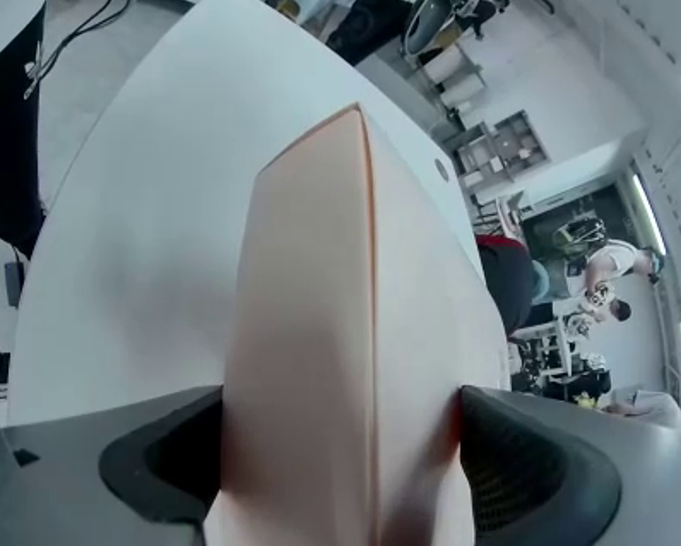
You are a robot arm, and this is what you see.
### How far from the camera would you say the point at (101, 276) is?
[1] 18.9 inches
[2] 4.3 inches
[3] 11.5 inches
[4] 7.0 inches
[2] 4.3 inches

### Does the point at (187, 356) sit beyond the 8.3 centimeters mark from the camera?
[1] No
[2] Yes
[2] Yes

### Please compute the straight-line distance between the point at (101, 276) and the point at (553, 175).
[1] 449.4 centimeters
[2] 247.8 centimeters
[1] 449.4 centimeters

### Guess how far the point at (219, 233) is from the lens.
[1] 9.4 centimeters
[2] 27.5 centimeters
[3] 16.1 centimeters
[3] 16.1 centimeters

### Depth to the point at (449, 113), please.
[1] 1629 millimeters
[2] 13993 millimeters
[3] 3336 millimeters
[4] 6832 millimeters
[3] 3336 millimeters

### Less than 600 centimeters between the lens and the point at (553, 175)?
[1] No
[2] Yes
[2] Yes

